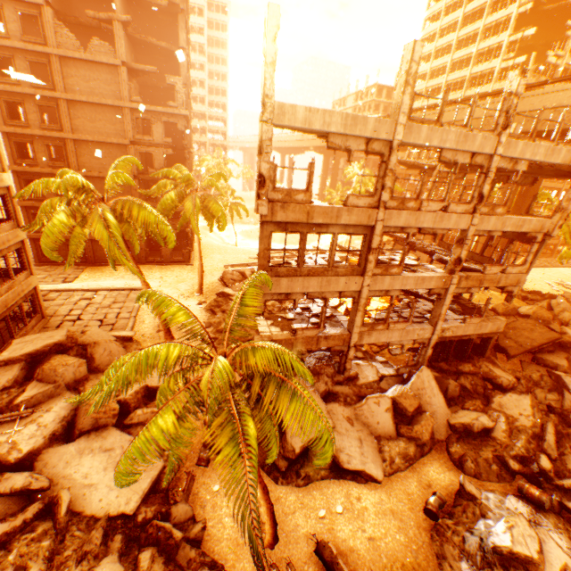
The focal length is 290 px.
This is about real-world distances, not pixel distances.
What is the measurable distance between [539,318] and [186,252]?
32.9 m

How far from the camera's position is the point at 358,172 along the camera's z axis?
68.0m

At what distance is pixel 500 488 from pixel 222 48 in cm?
9046

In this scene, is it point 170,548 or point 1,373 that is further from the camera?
point 1,373

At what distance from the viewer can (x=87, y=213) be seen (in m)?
17.1

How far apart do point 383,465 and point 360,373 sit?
15.4ft

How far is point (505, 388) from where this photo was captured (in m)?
15.8

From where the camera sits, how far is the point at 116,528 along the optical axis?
9.39 meters

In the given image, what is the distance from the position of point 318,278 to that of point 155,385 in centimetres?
957

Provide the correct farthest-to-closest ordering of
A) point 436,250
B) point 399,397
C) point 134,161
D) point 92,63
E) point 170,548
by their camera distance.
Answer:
point 92,63
point 436,250
point 134,161
point 399,397
point 170,548

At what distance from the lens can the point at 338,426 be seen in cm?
1260

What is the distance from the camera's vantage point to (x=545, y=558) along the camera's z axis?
8789 millimetres

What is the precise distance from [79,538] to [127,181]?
48.1 ft

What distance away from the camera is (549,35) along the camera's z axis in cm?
4284

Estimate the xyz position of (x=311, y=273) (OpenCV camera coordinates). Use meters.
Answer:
(1.13, -0.52, 12.28)

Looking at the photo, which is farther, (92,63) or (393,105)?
(92,63)

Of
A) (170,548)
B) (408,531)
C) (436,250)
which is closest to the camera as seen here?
(170,548)

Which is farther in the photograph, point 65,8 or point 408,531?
point 65,8

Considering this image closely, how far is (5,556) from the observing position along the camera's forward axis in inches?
302

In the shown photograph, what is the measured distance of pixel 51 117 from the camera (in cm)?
3256

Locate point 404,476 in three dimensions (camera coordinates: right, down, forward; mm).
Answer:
(4967, 7981, 11906)

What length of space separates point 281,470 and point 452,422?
8.53 m

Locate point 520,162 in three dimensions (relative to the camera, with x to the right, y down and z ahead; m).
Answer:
(10.56, -5.51, 12.82)
